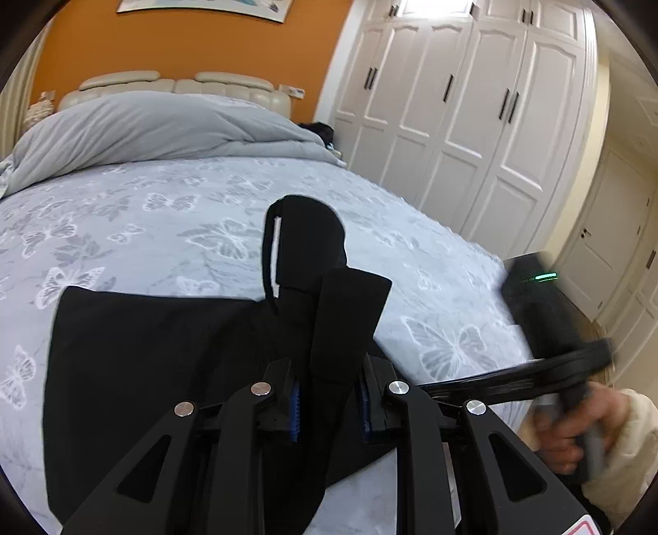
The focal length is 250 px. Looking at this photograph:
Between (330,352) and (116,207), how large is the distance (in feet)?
1.800

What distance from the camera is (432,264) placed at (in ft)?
1.692

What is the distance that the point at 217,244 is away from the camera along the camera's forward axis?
1.187 ft

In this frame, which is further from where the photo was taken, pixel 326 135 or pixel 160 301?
pixel 326 135

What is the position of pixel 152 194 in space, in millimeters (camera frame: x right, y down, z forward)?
(-404, -188, 456)

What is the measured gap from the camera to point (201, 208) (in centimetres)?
44.8

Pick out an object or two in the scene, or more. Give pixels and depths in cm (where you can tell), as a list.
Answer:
- butterfly-print bed sheet (197, 243): 34.9 cm
- white label strip (276, 255)
- grey duvet (165, 128): 63.5 cm

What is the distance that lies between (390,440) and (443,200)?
1.652 meters

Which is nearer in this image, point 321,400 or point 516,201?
point 321,400

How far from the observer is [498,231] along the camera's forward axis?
1206mm

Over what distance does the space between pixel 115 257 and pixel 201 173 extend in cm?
48.2

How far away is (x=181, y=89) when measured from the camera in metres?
1.141

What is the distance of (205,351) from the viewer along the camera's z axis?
0.666ft

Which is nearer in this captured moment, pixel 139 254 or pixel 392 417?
pixel 392 417

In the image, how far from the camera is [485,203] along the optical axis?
1242 millimetres

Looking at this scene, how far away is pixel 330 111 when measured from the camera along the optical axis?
2112 millimetres

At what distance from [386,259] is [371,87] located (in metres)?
1.998

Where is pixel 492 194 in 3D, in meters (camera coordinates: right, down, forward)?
(0.931, -0.469, 1.192)
